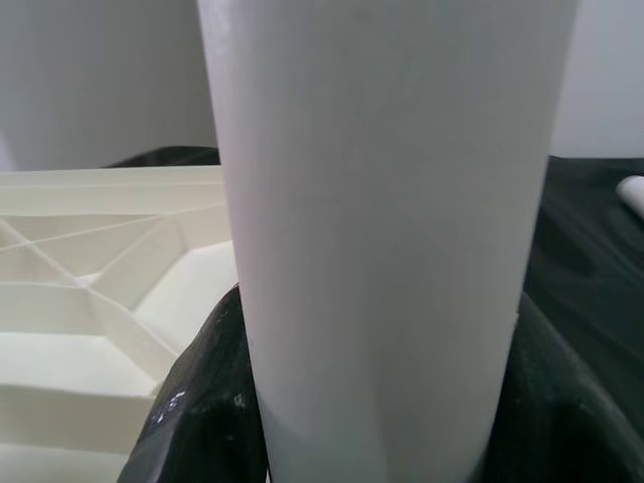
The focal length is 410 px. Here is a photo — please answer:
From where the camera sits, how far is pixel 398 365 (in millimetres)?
53

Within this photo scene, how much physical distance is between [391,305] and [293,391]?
19 millimetres

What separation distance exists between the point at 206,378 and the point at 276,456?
0.018 metres

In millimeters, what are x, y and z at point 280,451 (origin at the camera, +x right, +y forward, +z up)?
(-7, 62, -33)

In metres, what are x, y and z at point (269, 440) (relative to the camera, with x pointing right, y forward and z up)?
(-0.008, 0.063, -0.032)

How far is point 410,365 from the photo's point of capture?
2.10 inches

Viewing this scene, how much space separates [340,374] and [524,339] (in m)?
0.029

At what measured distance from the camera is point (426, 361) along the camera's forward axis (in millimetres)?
53

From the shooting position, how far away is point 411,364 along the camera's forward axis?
0.053 metres

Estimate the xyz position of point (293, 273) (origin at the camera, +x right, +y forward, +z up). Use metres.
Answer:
(-0.004, 0.053, -0.005)

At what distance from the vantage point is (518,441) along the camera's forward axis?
2.27 inches

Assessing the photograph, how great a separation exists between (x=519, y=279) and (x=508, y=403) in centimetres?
1.8

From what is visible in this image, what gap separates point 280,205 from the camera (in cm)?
5.3

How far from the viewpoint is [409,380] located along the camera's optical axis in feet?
0.176

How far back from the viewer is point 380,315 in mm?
52

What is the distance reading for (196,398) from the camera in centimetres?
5.6

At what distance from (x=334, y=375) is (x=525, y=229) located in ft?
0.108
